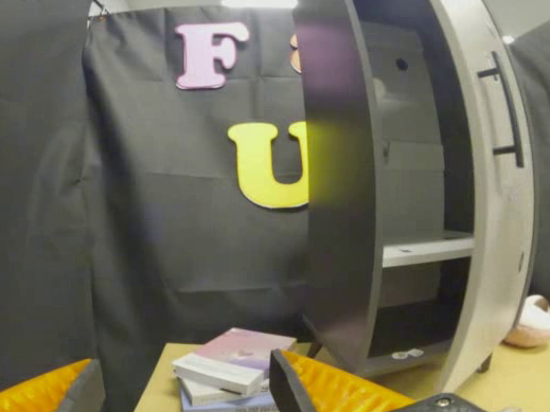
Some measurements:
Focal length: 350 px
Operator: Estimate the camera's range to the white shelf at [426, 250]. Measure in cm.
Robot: Approx. 56.3 centimeters
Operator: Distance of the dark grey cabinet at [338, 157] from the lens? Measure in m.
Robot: Approx. 0.634 meters
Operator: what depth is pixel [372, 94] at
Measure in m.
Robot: Approx. 0.492 meters
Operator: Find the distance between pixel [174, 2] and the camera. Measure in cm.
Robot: Approx. 286.2 centimeters
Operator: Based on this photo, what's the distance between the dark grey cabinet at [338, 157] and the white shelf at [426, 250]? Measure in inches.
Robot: Approx. 10.1 inches
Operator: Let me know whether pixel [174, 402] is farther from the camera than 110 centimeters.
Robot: No
